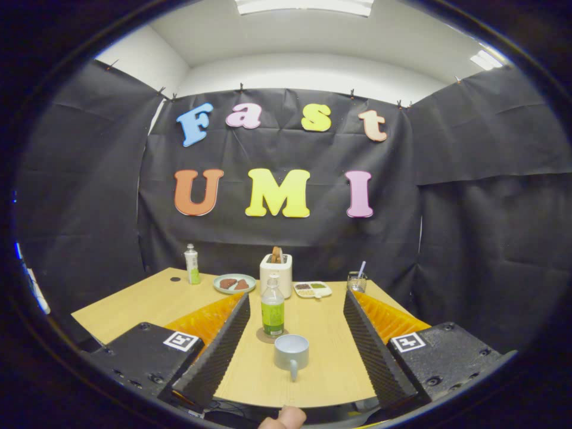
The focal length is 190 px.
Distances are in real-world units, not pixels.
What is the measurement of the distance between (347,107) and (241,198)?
998mm

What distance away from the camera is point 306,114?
3.498ft

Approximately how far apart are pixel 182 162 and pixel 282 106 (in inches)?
30.04

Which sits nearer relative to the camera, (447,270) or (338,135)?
(447,270)

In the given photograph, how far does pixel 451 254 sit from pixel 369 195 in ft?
2.15

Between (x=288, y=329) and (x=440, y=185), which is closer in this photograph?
(x=288, y=329)

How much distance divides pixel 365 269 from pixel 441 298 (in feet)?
1.87

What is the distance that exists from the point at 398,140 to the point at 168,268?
1.71 meters

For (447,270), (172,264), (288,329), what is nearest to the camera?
(288,329)

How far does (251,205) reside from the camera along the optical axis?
1.04 metres

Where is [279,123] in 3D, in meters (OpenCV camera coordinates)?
(-0.049, -0.650, 1.064)

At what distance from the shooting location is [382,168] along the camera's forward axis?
1022 mm

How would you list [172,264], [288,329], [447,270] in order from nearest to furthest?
[288,329] < [447,270] < [172,264]

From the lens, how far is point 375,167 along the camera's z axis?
1.03 metres

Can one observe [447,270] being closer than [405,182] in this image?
Yes

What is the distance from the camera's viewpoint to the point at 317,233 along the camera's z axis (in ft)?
3.35

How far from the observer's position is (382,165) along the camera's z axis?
3.350 ft

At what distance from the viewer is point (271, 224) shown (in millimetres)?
1030

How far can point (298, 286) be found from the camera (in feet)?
2.62

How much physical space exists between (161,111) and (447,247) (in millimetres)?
2186

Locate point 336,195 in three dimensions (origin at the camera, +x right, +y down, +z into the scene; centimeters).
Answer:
(28.2, -12.5, 103.9)

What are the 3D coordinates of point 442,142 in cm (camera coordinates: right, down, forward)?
(91.5, -50.0, 76.3)

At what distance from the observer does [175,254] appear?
3.270 ft
